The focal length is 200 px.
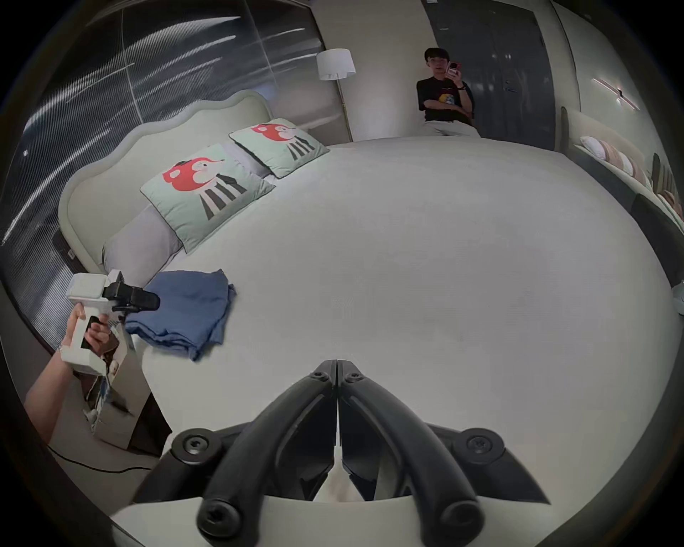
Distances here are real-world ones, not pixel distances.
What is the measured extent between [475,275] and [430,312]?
8.2 cm

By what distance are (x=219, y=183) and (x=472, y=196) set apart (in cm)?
76.4

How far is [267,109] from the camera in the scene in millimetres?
1138

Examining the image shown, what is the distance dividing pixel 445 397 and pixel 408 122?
2.745m

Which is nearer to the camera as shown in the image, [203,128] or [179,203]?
[179,203]

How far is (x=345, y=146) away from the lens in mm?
1055

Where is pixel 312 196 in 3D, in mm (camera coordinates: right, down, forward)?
(-85, -221, 544)

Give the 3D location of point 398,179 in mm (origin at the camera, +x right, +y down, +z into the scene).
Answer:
(152, -255, 491)

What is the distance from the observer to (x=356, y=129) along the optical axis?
224.3 cm

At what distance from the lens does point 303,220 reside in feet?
1.465

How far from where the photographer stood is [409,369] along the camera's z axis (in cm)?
17.1

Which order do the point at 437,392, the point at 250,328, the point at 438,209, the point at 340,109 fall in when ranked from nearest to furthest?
the point at 437,392 < the point at 250,328 < the point at 438,209 < the point at 340,109

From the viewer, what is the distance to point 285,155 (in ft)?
2.794

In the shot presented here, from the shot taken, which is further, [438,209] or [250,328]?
[438,209]

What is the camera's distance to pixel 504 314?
6.87 inches

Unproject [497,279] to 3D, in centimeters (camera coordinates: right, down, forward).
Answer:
(19.5, 0.6, 20.6)

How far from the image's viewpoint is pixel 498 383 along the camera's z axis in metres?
0.131

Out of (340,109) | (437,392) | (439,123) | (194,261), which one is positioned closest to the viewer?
(437,392)

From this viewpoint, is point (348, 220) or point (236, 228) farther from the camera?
point (236, 228)

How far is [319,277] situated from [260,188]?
0.585 metres

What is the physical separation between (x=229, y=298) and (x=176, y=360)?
15.0cm

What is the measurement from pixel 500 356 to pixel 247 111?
5.549 feet

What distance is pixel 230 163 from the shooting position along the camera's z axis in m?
0.640
